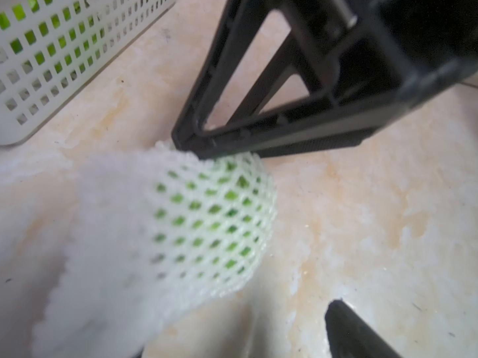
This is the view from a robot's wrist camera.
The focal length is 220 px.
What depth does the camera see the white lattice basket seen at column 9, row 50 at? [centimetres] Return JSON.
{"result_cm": 12.9}
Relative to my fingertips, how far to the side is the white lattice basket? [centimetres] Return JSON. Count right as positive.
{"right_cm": -13.2}
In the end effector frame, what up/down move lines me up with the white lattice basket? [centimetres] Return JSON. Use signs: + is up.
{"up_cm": 9.6}
